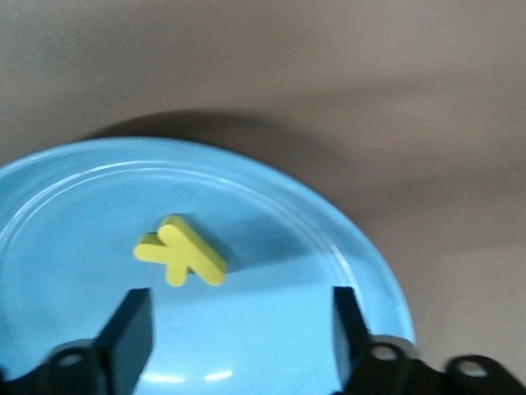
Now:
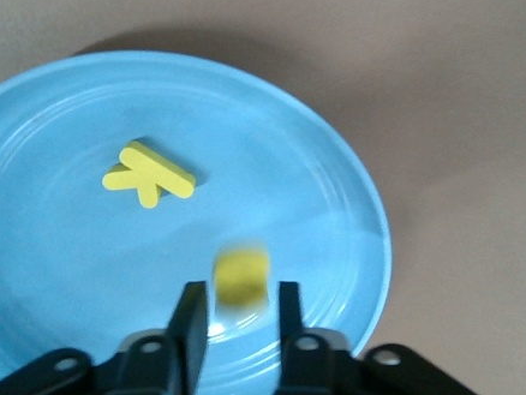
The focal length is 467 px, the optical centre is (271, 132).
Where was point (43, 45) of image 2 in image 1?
[108, 99]
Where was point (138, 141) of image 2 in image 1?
[180, 217]
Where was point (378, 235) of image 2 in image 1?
hidden
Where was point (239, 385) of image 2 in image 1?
out of view
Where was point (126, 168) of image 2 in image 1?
[161, 243]
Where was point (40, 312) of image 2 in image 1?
[30, 353]
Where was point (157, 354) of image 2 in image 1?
on the gripper
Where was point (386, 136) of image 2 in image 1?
[432, 266]
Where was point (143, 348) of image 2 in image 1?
on the gripper
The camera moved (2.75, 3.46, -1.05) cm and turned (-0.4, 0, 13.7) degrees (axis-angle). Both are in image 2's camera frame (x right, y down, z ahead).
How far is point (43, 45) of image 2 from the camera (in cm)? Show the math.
Match in image 1: (108, 99)
Lens distortion: small
Corrected for the turn = (108, 99) rotated by (0.4, 0, -13.7) degrees = (104, 135)
Shift in y = 135 - 45 = 90 px
Pixels from centre = 135 - 132 = 3 px
Depth = (focal length * move down - pixels from centre * move ahead) / shift = (467 * 3.46 - 3 * (-1.05)) / 90 = (1615.82 - (-3.15)) / 90 = 1618.97 / 90 = 18.0 cm
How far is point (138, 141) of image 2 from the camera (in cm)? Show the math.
Match in image 1: (180, 217)
Lens distortion: small
Corrected for the turn = (180, 217) rotated by (0.4, 0, -13.7) degrees = (202, 233)
Shift in y = 233 - 141 = 92 px
Pixels from centre = 233 - 132 = 101 px
Depth = (focal length * move down - pixels from centre * move ahead) / shift = (467 * 3.46 - 101 * (-1.05)) / 92 = (1615.82 - (-106.05)) / 92 = 1721.87 / 92 = 18.7 cm
